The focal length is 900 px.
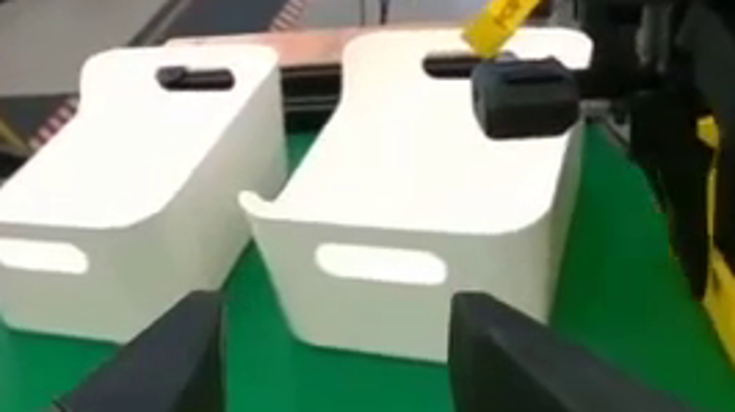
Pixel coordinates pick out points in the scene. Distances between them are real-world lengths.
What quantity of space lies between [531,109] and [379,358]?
15.6 centimetres

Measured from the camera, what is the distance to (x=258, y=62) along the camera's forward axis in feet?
1.860

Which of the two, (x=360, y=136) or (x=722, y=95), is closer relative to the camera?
(x=722, y=95)

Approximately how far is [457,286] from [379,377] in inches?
2.55

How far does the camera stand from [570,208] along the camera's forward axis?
19.24 inches

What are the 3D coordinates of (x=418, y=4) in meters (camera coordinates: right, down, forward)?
(0.156, -0.652, 2.920)

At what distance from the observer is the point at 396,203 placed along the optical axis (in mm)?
499

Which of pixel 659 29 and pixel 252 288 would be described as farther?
pixel 252 288

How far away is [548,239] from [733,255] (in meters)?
0.070

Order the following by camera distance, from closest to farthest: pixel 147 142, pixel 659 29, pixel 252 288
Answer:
1. pixel 659 29
2. pixel 252 288
3. pixel 147 142

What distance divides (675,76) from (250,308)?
0.805ft

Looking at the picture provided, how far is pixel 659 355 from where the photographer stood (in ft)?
1.364

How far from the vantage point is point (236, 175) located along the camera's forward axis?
19.65 inches

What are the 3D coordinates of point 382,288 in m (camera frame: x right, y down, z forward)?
(0.005, 0.037, 0.405)

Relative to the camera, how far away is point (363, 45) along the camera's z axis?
1.817ft

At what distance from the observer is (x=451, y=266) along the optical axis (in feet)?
1.265

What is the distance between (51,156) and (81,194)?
0.114 ft

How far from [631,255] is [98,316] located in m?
0.275

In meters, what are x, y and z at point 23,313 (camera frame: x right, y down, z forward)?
(-0.187, 0.059, 0.469)

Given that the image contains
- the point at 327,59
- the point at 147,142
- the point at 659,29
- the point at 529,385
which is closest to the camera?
the point at 529,385

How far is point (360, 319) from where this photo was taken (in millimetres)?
423

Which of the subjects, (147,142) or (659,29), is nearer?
(659,29)

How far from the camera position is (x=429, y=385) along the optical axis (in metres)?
0.415
